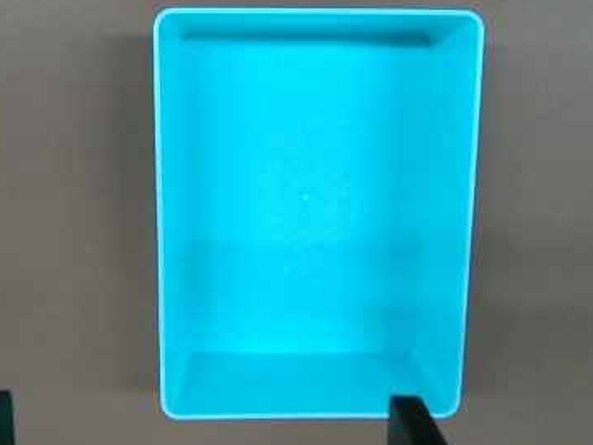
To point the jaws dead-on at the bin near <170, 192>, how much should they move horizontally and vertically in the gripper's frame?
[1] right: 48 millimetres, up: 6 millimetres
[2] left: 48 millimetres, up: 6 millimetres
[2]
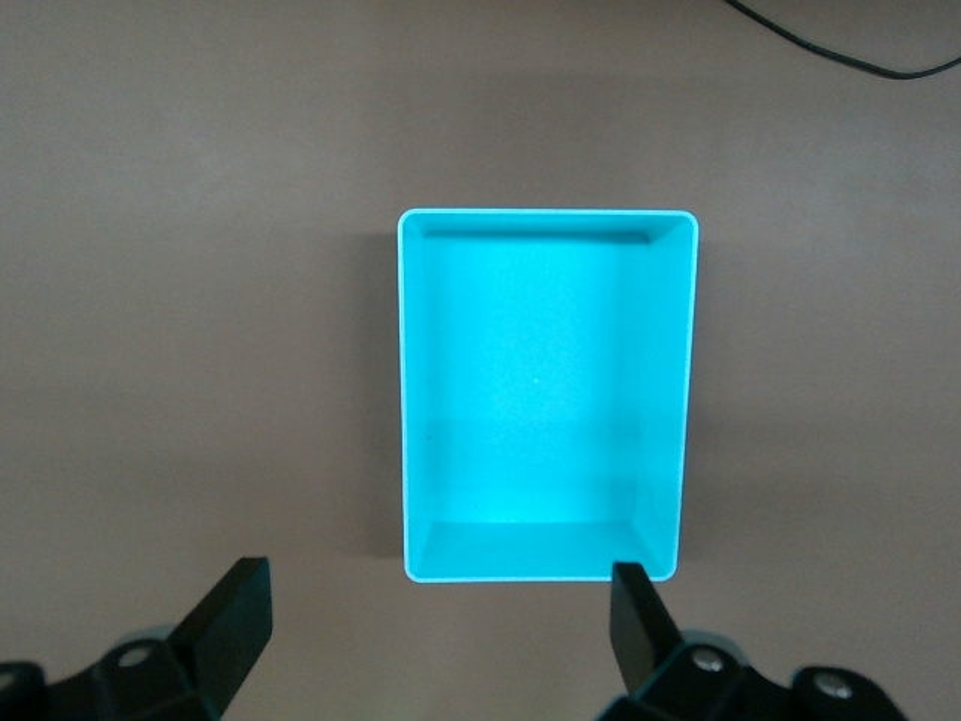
To point the jaws dead-on at the bin near <548, 215>, how much should they move horizontally and vertically in the gripper's frame?
[1] left: 65 millimetres, up: 141 millimetres
[2] right: 65 millimetres, up: 141 millimetres
[3] left: 65 millimetres, down: 141 millimetres
[4] right: 65 millimetres, down: 141 millimetres
[2]
